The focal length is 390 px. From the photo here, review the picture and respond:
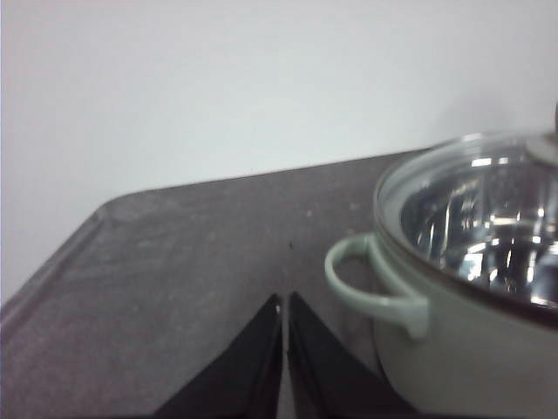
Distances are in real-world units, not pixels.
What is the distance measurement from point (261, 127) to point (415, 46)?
29.9 centimetres

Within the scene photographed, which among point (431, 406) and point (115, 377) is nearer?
point (431, 406)

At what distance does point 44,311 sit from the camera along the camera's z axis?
46.1 cm

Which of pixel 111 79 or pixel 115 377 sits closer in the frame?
pixel 115 377

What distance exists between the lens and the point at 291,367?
0.360 feet

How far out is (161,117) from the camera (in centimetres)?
72.0

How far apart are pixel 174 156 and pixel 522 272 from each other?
0.61 meters

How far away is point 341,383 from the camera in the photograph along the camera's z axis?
7.7 cm

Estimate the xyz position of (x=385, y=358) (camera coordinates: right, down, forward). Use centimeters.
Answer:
(6.3, 9.9, 26.2)

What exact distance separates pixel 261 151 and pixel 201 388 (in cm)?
69.3

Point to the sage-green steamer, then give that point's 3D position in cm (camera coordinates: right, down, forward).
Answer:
(452, 332), at (7.5, 5.7, 18.3)

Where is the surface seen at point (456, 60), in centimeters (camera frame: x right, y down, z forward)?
(28.8, -25.7, 69.2)

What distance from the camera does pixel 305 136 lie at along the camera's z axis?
74.3 cm

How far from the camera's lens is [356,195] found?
62.0 centimetres

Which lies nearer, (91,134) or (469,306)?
(469,306)

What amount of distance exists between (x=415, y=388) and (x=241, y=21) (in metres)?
0.61

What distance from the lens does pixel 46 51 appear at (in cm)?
66.8

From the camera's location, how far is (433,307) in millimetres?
188
